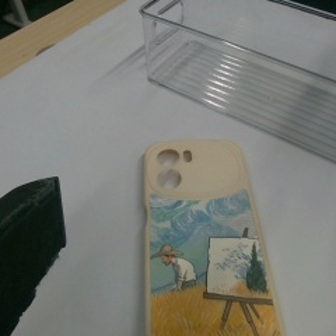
the point at (244, 256) camera distance = 0.196 m
camera-to-case at (203, 237) distance = 0.204 m
the point at (332, 26) distance from viewpoint = 0.389 m
